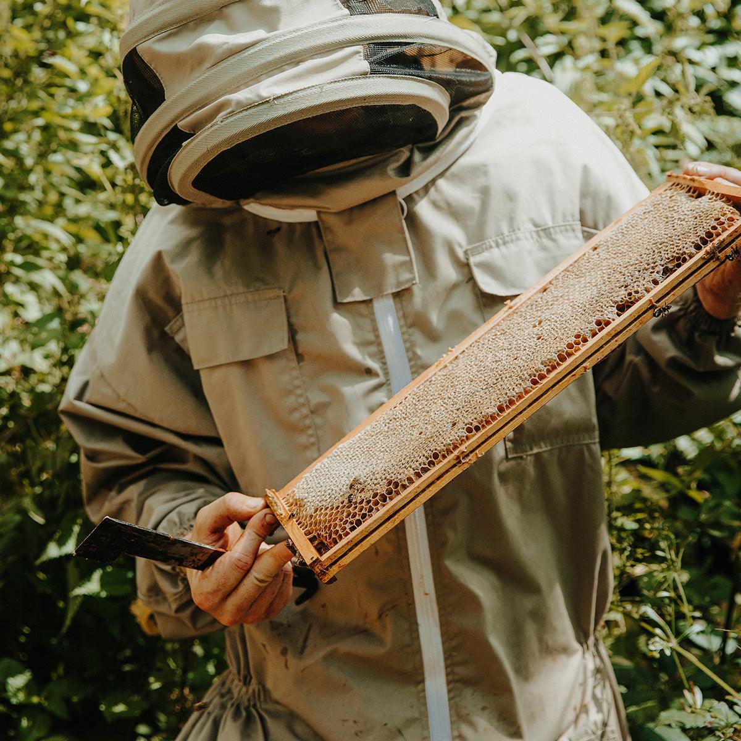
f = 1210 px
> Please tell me the depth of the jacket sleeve at <145, 432> as seen from the camera. Roughly is fine.
91cm or so.
> Given 200cm, is the chest pocket at <510, 281> nearer the camera than that? Write 1 for yes and 0 for no.
1
> Estimate the camera's range to the black mesh screen at <312, 147>. Roughly is fine.
82cm from the camera.
> What distance separates the metal scraper blade at <167, 551> from the camera? Roughly is fine.
About 77cm from the camera.
> camera to the surface at <352, 81> distance pls
Roughly is fine.
I'd estimate 78cm.
> please estimate depth for the surface at <364, 498>
Roughly is fine.
I'd say 76cm.
